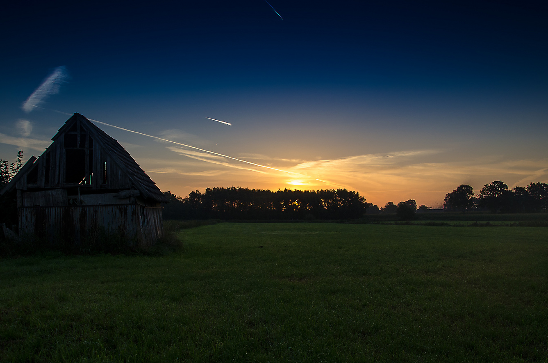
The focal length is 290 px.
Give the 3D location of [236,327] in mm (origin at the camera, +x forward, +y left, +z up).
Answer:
(5841, 790, -3053)

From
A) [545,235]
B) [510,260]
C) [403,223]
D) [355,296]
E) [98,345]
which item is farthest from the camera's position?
[403,223]

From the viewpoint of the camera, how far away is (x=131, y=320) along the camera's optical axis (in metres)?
5.93

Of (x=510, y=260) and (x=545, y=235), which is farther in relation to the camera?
(x=545, y=235)

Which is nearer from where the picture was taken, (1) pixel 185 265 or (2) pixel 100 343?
(2) pixel 100 343

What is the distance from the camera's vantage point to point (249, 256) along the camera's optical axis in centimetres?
1624

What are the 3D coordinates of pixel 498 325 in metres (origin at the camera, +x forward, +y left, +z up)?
(6.46, -4.91, -3.18)

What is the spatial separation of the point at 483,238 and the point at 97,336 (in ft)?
110

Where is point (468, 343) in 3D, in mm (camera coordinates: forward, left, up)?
(5499, -3647, -3068)

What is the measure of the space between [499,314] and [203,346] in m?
7.02

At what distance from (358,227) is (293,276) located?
1932 inches

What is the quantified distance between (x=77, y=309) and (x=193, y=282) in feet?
13.5

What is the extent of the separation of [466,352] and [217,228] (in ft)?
164

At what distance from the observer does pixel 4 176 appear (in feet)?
59.1

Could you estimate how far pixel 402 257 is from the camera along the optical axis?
16085 millimetres

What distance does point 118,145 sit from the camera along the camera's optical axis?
72.4 ft

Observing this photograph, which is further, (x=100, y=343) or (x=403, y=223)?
(x=403, y=223)

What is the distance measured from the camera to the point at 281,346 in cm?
512

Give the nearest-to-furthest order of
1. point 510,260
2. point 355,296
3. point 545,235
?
1. point 355,296
2. point 510,260
3. point 545,235

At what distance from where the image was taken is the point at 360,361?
465 cm

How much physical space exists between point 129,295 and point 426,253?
1634cm

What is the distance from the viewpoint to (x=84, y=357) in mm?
4275

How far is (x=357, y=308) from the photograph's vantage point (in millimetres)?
7438
